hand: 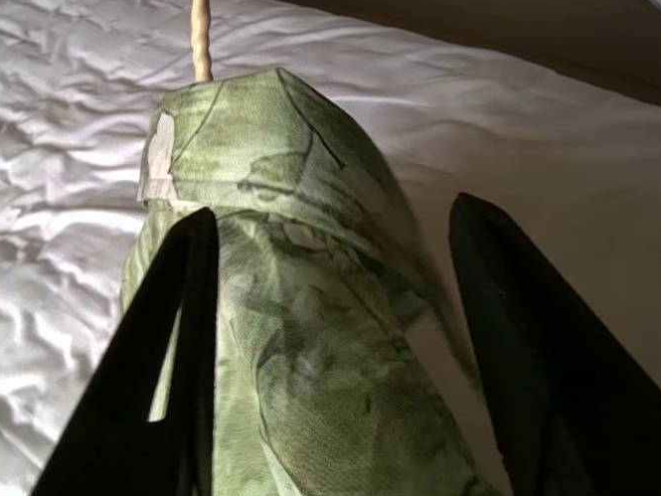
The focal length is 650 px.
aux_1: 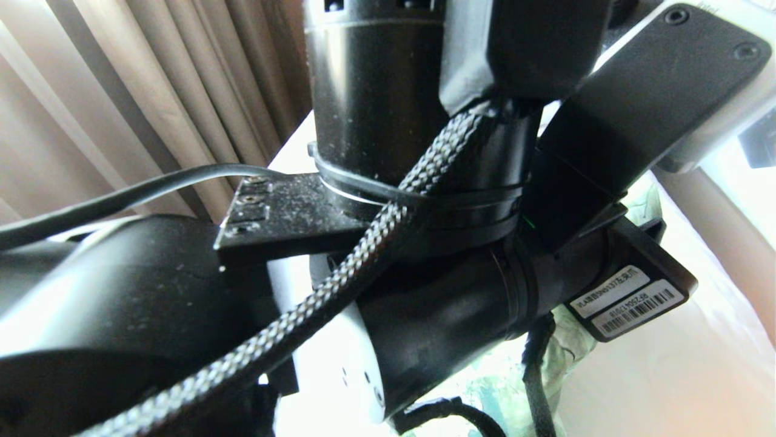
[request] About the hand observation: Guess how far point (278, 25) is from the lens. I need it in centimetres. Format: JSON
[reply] {"answer_cm": 77.1}
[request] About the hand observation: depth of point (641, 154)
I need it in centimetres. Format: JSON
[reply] {"answer_cm": 57.7}
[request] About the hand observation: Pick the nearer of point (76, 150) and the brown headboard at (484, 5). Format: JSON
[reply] {"answer": "point (76, 150)"}
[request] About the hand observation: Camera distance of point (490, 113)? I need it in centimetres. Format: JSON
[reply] {"answer_cm": 62.9}
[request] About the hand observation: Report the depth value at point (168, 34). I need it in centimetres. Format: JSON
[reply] {"answer_cm": 79.5}
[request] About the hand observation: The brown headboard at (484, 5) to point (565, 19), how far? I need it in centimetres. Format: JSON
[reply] {"answer_cm": 17.8}
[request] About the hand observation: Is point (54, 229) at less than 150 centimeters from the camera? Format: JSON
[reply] {"answer": true}
